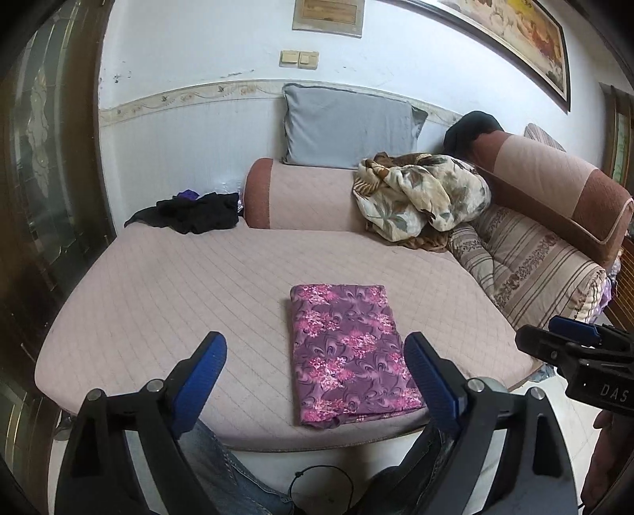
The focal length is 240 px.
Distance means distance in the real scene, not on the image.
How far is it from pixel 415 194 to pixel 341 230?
314 mm

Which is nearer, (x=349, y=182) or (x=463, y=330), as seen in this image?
(x=463, y=330)

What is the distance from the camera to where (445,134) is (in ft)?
3.044

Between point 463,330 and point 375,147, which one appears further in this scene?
point 375,147

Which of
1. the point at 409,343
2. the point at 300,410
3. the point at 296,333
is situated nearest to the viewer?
the point at 409,343

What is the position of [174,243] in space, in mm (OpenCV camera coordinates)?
(-462, -77, 703)

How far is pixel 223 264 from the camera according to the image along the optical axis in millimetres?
655

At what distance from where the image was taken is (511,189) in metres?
0.660

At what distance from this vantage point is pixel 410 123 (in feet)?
3.018

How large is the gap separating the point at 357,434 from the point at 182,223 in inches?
32.02

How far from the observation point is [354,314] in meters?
0.476

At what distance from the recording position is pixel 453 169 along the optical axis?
0.727 meters

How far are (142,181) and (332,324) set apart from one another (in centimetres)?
119.3

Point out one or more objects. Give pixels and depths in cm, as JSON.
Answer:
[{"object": "pink quilted mattress", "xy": [178, 286], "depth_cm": 54.9}, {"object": "purple floral folded cloth", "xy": [348, 353], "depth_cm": 40.8}]

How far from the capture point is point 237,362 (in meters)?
0.403

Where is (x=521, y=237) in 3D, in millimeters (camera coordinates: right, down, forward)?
(696, -98, 601)

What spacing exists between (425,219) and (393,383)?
0.609 m

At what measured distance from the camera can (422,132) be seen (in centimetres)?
101.5
